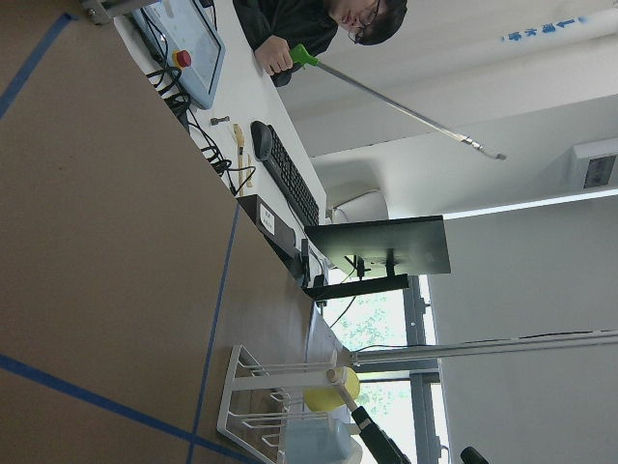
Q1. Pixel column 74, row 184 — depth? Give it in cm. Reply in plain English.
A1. Along the camera's viewing axis, pixel column 74, row 184 is 45.8 cm out.

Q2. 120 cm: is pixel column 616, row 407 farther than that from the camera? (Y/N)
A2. Y

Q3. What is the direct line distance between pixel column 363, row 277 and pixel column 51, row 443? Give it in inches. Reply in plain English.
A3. As the crow flies, pixel column 363, row 277 to pixel column 51, row 443 is 43.4 in.

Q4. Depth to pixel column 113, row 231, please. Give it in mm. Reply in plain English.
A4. The distance from the camera to pixel column 113, row 231 is 501 mm.

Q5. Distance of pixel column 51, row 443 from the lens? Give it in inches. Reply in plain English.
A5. From where the picture was taken, pixel column 51, row 443 is about 15.3 in away.

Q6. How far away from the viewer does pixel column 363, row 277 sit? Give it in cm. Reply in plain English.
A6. Pixel column 363, row 277 appears at a camera distance of 141.8 cm.

